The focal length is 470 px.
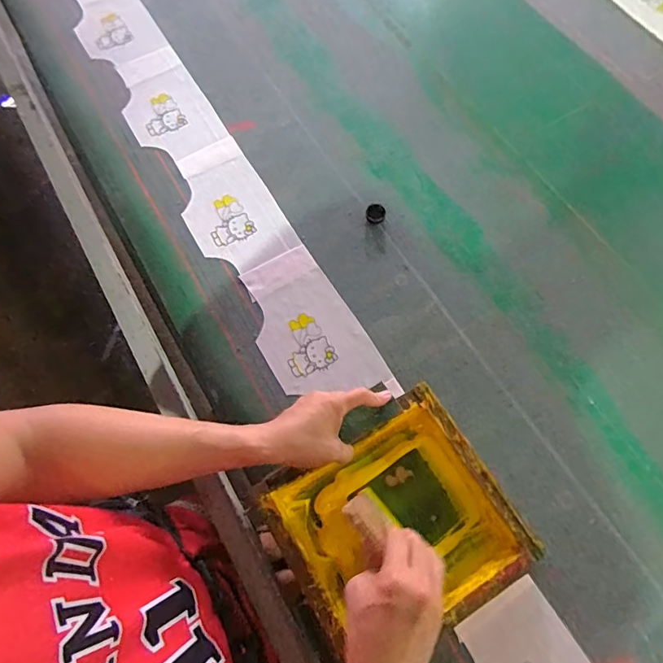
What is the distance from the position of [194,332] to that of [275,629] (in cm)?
37.7

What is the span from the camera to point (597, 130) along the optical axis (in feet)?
2.444

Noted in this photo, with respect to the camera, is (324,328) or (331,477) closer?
(331,477)

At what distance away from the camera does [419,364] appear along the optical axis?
633mm

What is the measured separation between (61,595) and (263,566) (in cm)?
27.9

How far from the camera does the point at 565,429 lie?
594 millimetres

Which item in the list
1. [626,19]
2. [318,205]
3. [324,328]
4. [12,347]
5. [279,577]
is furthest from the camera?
[12,347]

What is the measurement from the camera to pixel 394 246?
68.9 centimetres

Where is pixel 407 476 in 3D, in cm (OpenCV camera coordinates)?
(9.4, 17.8, 57.6)

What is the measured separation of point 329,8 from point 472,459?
0.866 metres

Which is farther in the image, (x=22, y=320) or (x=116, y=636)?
(x=22, y=320)

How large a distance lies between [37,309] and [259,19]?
1.431 metres

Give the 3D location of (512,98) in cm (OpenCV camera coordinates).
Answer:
(30.3, -38.8, 78.1)

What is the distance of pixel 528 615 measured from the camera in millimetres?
518

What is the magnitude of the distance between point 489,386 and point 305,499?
0.911ft

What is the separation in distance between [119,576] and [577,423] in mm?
536

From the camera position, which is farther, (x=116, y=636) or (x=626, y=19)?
(x=626, y=19)

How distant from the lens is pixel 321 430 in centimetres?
48.8

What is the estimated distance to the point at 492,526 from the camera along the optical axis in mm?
554

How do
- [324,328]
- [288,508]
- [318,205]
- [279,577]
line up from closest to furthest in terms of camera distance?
[279,577] < [288,508] < [324,328] < [318,205]

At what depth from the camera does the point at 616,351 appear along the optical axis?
624 mm

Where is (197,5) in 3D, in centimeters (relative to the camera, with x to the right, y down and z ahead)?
(-26.0, -63.2, 91.5)

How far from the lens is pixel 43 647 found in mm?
253
